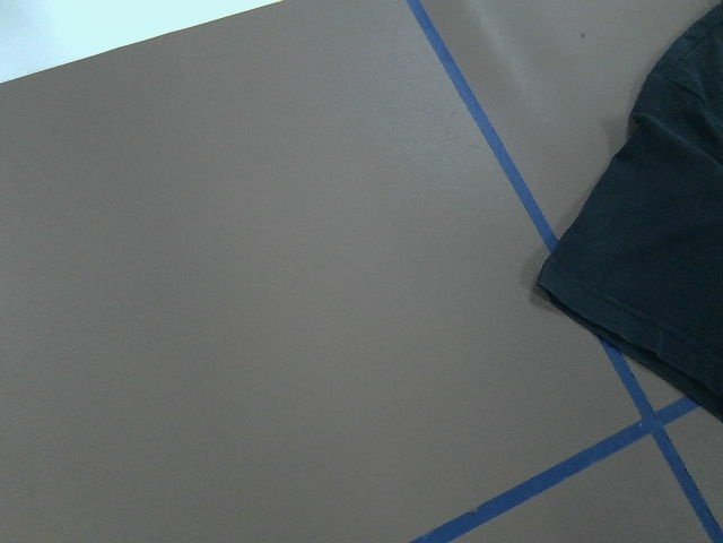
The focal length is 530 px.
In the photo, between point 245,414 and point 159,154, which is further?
point 159,154

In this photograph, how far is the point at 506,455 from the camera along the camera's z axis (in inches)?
13.04

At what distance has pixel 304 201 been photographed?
1.220 feet

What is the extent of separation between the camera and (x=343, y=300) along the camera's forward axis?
353 millimetres

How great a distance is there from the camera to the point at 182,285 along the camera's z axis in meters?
0.347

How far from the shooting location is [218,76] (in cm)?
39.6

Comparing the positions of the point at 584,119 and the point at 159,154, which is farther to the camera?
the point at 584,119

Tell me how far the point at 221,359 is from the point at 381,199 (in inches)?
6.09

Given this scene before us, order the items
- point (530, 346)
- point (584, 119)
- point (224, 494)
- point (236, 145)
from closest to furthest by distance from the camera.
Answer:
point (224, 494) → point (530, 346) → point (236, 145) → point (584, 119)

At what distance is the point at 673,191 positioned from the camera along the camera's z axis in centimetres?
39.4

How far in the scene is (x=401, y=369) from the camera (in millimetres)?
342

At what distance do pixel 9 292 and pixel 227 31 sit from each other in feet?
0.807

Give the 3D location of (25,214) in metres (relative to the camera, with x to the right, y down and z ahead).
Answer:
(-0.226, -0.041, 0.352)

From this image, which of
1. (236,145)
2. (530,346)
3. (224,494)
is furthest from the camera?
(236,145)

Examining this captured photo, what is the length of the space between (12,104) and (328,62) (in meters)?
0.231

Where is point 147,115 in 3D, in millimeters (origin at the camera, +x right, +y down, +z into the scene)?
(-156, -115, 382)

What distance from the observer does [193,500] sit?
0.310 meters

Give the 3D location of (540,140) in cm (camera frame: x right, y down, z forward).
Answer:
(13.6, -10.2, 40.2)

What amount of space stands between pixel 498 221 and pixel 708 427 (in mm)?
194

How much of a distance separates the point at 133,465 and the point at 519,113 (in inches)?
14.32

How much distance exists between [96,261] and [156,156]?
8.5 cm

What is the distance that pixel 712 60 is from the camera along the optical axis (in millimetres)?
431

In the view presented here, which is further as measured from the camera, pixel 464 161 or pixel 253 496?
pixel 464 161
